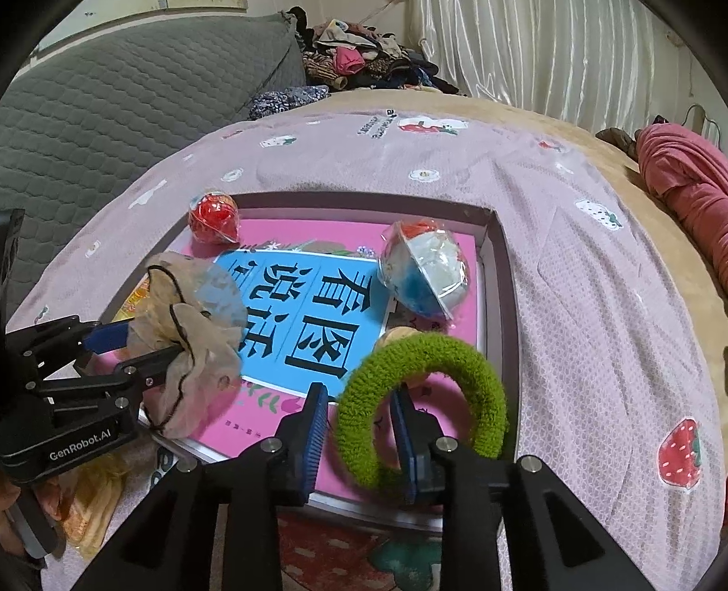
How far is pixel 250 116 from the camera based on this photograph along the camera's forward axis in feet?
2.932

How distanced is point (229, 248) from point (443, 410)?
9.11 inches

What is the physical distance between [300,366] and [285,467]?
92mm

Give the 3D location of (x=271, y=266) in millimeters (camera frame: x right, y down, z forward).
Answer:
(-76, -25, 223)

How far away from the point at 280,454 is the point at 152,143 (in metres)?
0.892

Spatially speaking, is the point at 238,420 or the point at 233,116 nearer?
the point at 238,420

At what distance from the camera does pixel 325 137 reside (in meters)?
0.438

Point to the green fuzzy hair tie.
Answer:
(423, 401)

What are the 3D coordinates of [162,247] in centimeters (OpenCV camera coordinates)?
(-20.4, -5.3, 23.1)

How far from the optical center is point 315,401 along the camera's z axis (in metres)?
0.104

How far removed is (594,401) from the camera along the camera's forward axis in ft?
0.400

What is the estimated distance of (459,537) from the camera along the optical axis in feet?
0.132

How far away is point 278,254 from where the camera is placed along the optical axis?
0.763 ft

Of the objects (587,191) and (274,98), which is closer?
(587,191)

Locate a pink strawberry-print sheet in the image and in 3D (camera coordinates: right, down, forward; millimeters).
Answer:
[594,272], at (208, -25, 193)

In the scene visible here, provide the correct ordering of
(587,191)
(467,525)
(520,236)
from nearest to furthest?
(467,525) < (520,236) < (587,191)

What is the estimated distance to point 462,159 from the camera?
338 millimetres

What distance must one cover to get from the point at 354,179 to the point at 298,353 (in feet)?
0.702

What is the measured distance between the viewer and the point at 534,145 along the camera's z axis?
1.413 feet
